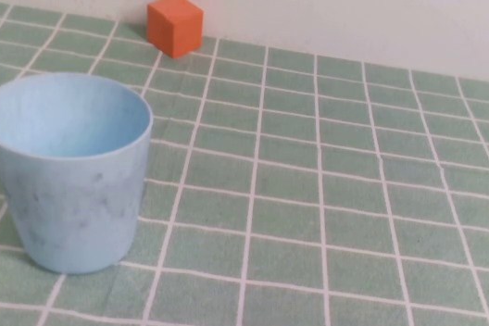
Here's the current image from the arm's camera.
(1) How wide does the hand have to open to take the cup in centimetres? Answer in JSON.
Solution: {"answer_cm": 7.3}
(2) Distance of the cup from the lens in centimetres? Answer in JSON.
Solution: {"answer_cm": 25.8}
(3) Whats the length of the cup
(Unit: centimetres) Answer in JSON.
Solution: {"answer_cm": 10.9}
